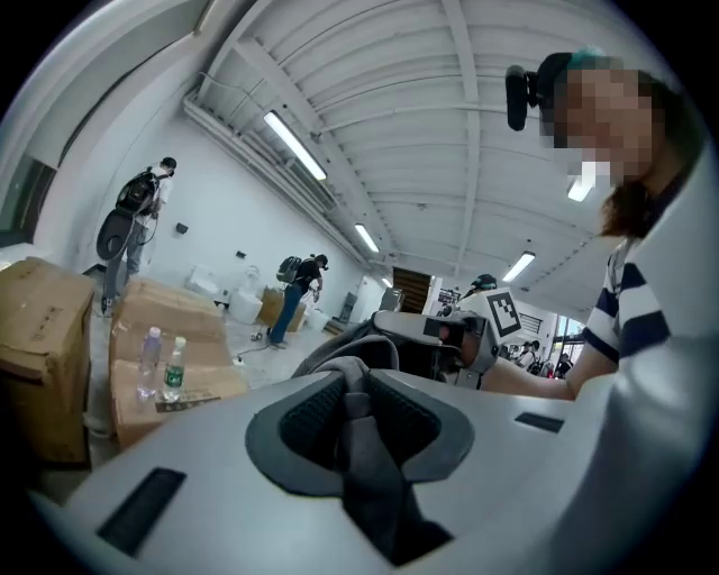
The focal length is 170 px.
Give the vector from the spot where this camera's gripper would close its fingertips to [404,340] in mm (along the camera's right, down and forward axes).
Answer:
(52, 10, 80)

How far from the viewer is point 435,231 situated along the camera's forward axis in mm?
2905

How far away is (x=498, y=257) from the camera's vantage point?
2.634m

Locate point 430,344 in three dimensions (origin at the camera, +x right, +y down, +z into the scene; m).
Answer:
(0.084, 0.063, 0.171)

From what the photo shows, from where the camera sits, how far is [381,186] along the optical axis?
2.419 meters

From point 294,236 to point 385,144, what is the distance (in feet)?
8.427

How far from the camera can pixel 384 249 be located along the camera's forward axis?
428.2cm

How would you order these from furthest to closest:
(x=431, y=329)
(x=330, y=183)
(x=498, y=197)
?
1. (x=330, y=183)
2. (x=498, y=197)
3. (x=431, y=329)

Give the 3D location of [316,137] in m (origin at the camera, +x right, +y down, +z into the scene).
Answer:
(-0.413, -1.656, 1.483)

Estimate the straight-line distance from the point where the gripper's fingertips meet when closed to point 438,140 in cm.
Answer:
220.7

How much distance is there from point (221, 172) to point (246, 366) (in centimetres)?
287.1

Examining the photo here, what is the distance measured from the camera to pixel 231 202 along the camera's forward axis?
89.96 inches

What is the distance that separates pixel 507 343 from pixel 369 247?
4572 mm

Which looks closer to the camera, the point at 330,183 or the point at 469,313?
the point at 469,313

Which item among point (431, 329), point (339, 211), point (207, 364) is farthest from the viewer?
point (339, 211)

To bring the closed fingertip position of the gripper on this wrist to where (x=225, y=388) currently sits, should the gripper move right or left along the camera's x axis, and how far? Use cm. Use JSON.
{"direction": "left", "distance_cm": 53.1}

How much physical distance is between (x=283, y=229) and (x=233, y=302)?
173.5 centimetres

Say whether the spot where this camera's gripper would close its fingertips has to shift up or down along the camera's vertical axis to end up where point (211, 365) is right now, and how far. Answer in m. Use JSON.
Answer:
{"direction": "down", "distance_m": 0.309}

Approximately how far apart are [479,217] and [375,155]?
171.4 centimetres

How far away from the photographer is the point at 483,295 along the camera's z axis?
0.574ft

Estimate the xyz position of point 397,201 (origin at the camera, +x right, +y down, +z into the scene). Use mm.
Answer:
(723, -1435, 2602)

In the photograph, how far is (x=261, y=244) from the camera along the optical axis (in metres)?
2.954

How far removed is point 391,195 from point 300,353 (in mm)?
2854

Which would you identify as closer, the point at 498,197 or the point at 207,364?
the point at 207,364

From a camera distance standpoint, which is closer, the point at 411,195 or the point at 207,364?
the point at 207,364

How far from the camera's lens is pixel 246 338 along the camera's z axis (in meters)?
1.989

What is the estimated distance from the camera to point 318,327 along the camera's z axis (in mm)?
4145
